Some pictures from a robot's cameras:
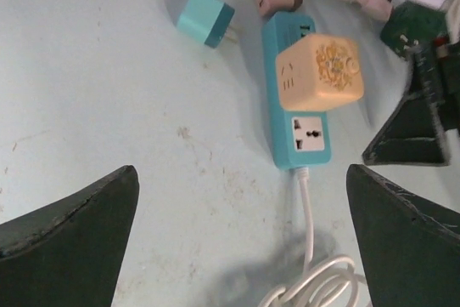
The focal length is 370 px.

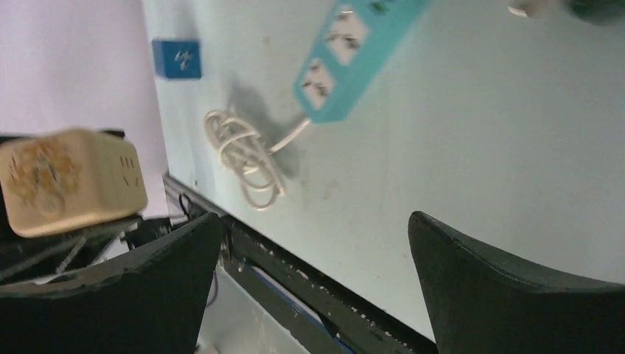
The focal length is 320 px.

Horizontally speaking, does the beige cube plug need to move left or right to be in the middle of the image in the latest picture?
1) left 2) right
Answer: 2)
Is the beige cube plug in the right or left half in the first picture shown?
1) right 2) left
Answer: 1)
